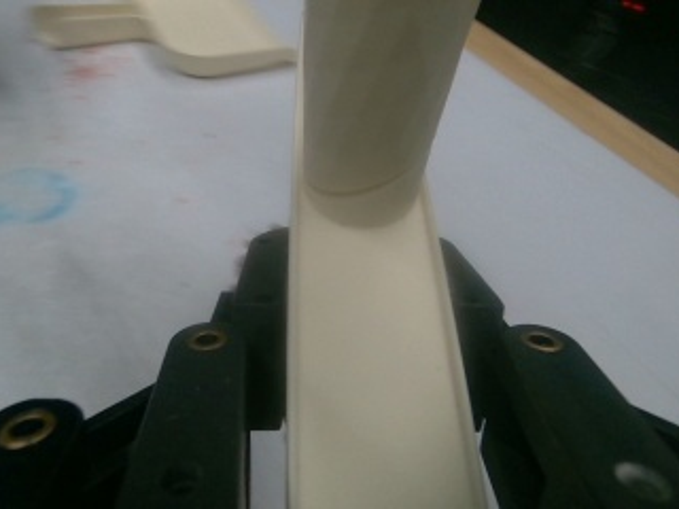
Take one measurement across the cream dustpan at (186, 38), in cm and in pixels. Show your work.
Real span ~ 18.3 cm
Edge pixels: (41, 38), (276, 38)
Span in pixels = 276 - 41 = 235 px
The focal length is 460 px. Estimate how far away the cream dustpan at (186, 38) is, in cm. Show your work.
Distance = focal length * real span / span in pixels = 460 * 18.3 / 235 = 35.8 cm
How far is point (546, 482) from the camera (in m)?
0.054
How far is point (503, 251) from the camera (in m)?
0.273
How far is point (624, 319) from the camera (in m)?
0.252
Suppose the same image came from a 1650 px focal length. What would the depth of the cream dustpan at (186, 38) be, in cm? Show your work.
Distance = focal length * real span / span in pixels = 1650 * 18.3 / 235 = 128.5 cm
